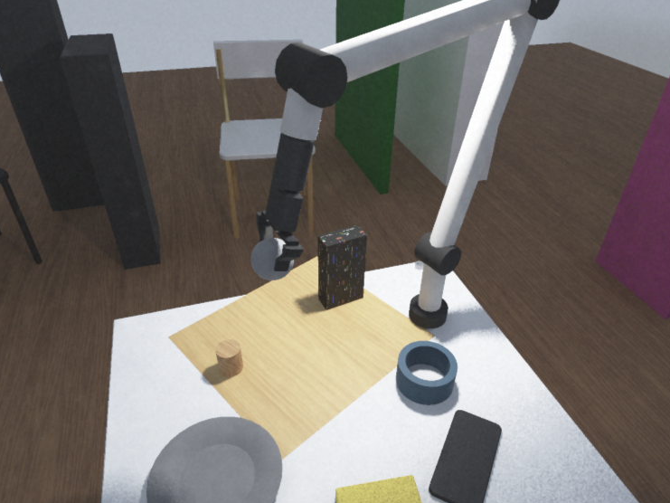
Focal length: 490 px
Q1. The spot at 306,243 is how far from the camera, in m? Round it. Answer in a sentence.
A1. The spot at 306,243 appears at a camera distance of 2.5 m.

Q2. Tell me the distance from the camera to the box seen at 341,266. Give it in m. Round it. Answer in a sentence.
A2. In this image, the depth of the box seen at 341,266 is roughly 1.0 m.

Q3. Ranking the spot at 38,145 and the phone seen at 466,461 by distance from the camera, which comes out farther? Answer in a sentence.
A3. Looking at the spot at 38,145 and the phone seen at 466,461, the one further back is the spot at 38,145.

